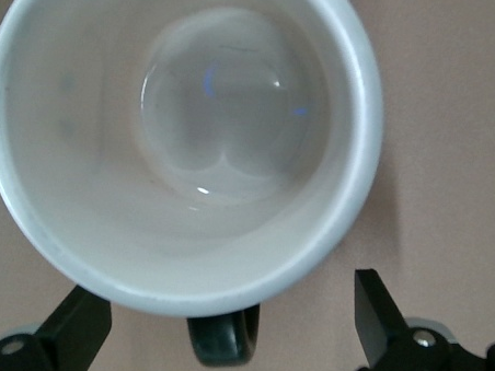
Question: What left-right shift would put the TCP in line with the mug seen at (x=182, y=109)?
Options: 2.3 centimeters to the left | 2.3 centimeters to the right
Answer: 2.3 centimeters to the left

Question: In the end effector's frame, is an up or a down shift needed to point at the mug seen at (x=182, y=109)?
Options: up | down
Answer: up

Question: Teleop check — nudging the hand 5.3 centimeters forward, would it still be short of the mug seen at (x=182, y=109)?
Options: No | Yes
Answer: No

